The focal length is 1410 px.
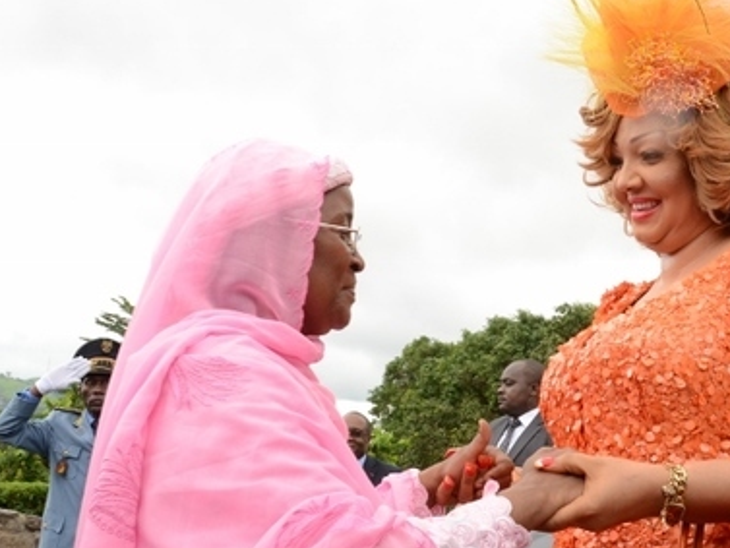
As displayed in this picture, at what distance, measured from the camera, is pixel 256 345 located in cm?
227

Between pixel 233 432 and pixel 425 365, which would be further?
pixel 425 365

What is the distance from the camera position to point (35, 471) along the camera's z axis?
16071 millimetres

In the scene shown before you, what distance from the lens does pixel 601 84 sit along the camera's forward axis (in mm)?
2421

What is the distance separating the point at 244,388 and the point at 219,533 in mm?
227

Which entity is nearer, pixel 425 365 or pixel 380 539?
pixel 380 539

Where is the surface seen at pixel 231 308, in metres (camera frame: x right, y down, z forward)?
(-0.23, 0.06, 2.44)

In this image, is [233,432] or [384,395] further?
[384,395]

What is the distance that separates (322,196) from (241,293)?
0.26 meters

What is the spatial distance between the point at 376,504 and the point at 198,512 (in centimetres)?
28

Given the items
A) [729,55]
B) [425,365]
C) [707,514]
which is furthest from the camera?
[425,365]

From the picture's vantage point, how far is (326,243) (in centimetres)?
258

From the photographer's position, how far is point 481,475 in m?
2.60

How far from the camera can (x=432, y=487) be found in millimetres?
2643

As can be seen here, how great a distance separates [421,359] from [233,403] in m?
20.8

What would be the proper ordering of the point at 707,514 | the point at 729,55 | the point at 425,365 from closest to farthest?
the point at 707,514
the point at 729,55
the point at 425,365

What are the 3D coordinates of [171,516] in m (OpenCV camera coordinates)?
(-0.29, 0.36, 2.11)

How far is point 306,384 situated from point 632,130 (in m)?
0.70

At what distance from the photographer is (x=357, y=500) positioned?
2112 millimetres

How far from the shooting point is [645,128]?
237 centimetres

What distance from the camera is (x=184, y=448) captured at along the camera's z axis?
2129 mm

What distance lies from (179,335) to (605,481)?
740 millimetres

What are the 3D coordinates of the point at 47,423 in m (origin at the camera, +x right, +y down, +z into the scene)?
(-1.90, 0.90, 8.62)
